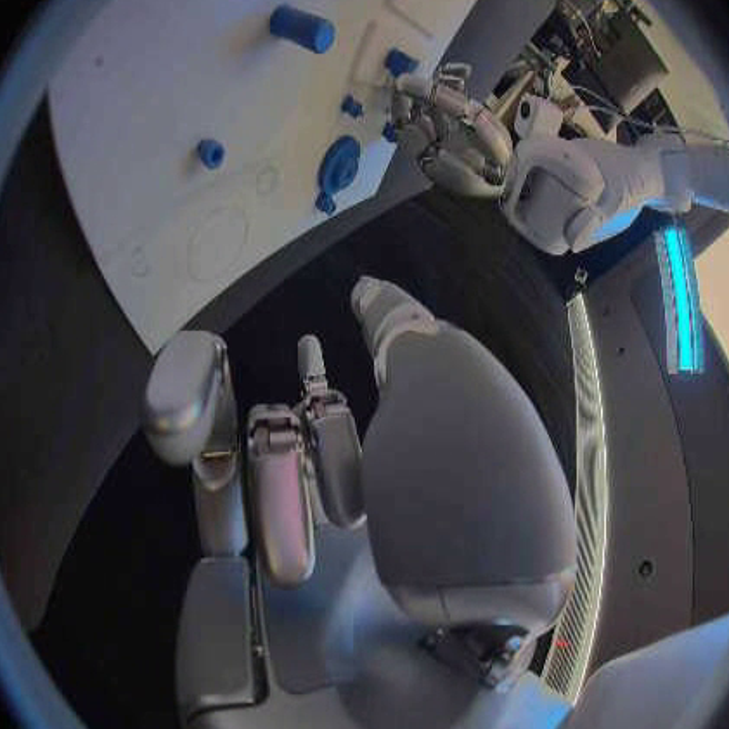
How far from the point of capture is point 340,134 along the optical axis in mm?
209

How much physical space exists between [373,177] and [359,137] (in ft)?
0.375

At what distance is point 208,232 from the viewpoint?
16.0 centimetres

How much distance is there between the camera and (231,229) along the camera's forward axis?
7.17 inches

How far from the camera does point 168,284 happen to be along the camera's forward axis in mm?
151

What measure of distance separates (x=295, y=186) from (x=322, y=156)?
4.1 cm

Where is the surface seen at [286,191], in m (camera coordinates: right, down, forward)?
(-0.081, -0.144, 0.211)

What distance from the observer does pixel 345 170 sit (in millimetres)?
237

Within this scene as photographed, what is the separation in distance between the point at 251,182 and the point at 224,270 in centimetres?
8.0

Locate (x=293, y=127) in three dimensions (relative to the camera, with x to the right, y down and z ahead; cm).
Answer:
(-6.1, -16.1, 15.6)

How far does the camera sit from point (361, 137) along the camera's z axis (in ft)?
0.789

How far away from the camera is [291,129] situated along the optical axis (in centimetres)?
15.6

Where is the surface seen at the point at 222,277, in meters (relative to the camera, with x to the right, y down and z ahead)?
(-0.148, -0.074, 0.214)

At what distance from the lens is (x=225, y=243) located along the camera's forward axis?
0.187 meters

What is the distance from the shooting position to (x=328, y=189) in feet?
0.812

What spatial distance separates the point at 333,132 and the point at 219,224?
13.6 cm
